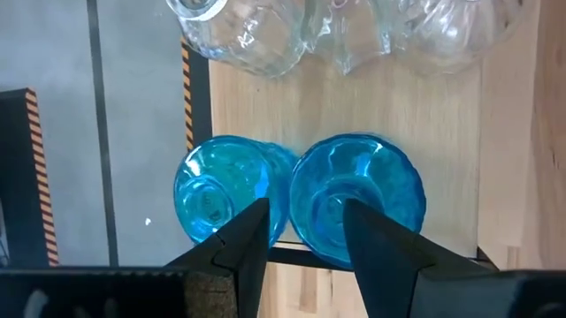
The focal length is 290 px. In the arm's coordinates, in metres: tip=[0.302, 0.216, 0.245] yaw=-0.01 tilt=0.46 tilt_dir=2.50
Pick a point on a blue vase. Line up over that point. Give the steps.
Blue vase: at (352, 167)
Going straight down, the gripper lands at: (318, 205)
Error right in the picture ≈ 0.013 m
Error up in the picture ≈ 0.015 m
Picture right, in the arm's axes = (cos(yaw), sin(yaw)) = (cos(-0.01), sin(-0.01)) = (1.000, -0.010)
Picture up, in the arm's axes = (-sin(yaw), cos(yaw)) = (0.010, 1.000)
Move = error right × picture right + error up × picture up = 0.013 × (1.000, -0.010) + 0.015 × (0.010, 1.000) = (0.013, 0.015) m
Target = tip + move = (0.302, 0.216) + (0.013, 0.015) = (0.315, 0.231) m
Distance to move = √(0.013² + 0.015²) = 0.01985 m
Lined up before moving (within 0.02 m)? 0.01985 < 0.02, so yes
